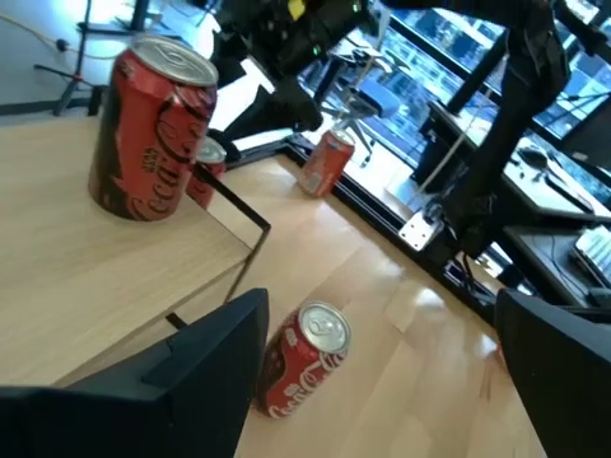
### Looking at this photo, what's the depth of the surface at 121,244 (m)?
0.302 m, roughly.

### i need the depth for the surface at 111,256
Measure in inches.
11.5 in, roughly.

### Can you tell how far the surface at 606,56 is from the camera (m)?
That's 0.979 m.

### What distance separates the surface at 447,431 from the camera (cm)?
Estimated at 50.5 cm.

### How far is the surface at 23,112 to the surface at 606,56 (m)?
2.136 m

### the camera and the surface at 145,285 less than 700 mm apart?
yes

